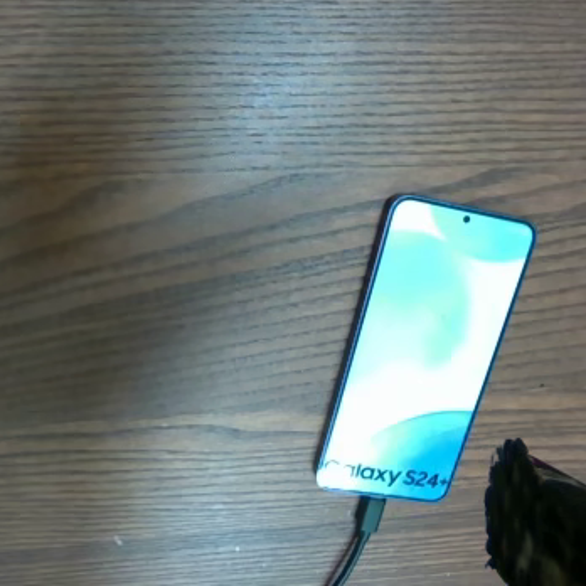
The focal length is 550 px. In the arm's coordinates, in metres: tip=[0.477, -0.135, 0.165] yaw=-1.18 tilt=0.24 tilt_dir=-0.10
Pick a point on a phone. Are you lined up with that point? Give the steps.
Phone: at (450, 258)
Going straight down, the gripper lands at: (193, 268)
Offset right in the picture ≈ 0.122 m
Offset up in the picture ≈ 0.006 m
Picture right, in the arm's axes = (cos(yaw), sin(yaw)) = (cos(-1.18), sin(-1.18)) = (0.381, -0.925)
Picture up, in the arm's axes = (-sin(yaw), cos(yaw)) = (0.925, 0.381)
Move = offset right × picture right + offset up × picture up = 0.122 × (0.381, -0.925) + 0.006 × (0.925, 0.381) = (0.052, -0.111) m
New position = tip + move = (0.477, -0.135) + (0.052, -0.111) = (0.529, -0.246) m
Length of the move = √(0.052² + (-0.111)²) = 0.123 m
Lined up (within 0.02 m)? 0.123 ≥ 0.02, so no
